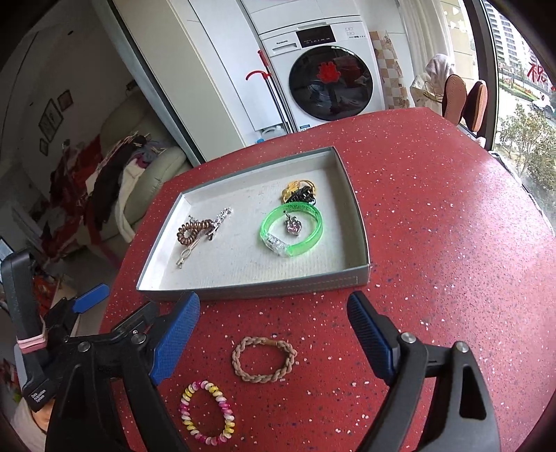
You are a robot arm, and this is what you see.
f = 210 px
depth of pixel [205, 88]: 80 cm
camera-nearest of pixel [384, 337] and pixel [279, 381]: pixel [384, 337]
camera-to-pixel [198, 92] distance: 82 cm
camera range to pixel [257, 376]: 17 cm
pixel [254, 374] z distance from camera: 17 cm
